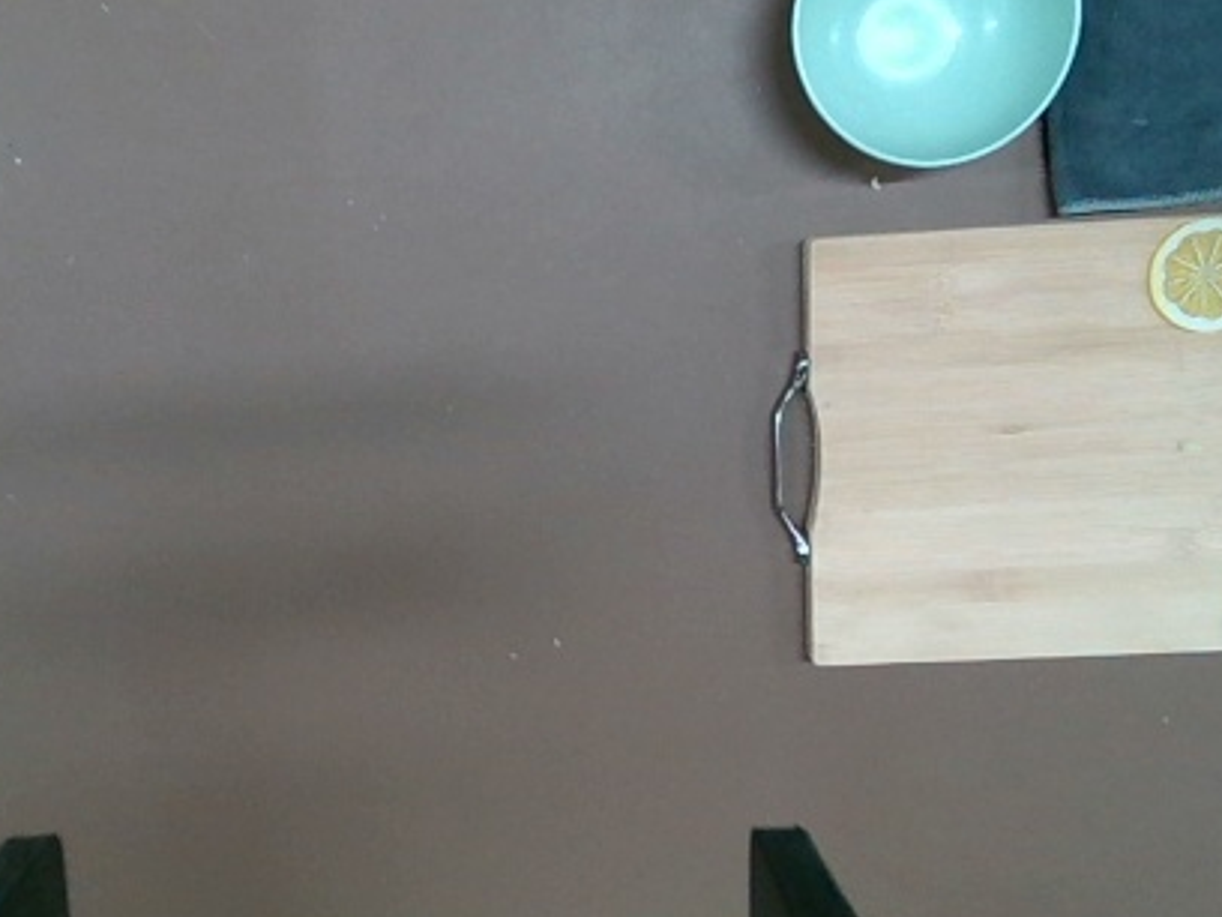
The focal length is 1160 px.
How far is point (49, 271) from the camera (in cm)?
63.6
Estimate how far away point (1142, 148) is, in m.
0.591
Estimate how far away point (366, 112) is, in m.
0.611
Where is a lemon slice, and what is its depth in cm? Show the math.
Location: (1211, 265)
Opposite edges: (1208, 220), (1208, 331)
Apparent span = 331 - 220 = 111 px
Real span ≈ 5.7 cm
Distance = focal length * real span / apparent span = 1160 * 5.7 / 111 = 59.6 cm
